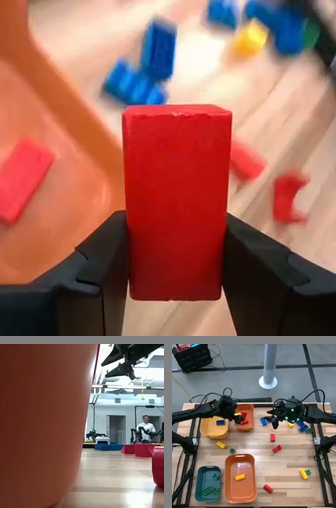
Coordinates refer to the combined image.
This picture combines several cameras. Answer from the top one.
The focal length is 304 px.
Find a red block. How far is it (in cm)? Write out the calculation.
Pixel: (176, 200)
Edges: (125, 202), (227, 202)
Size in the image = 227 - 125 = 102 px
Real size ~ 2.9 cm
Depth = focal length * real size / size in the image = 304 * 2.9 / 102 = 8.6 cm
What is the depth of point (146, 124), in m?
0.082
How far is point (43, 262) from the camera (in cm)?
24.4
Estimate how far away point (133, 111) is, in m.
0.085
